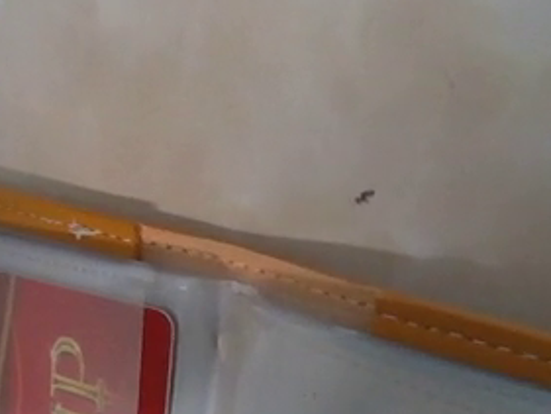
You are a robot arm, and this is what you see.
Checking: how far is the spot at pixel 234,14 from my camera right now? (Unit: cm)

12.2 centimeters from the camera.

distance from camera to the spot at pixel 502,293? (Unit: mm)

108 millimeters, roughly.

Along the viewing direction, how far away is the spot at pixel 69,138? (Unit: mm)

138 millimeters from the camera.

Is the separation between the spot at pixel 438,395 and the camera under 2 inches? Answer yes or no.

No

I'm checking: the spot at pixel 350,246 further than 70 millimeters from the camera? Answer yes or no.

Yes

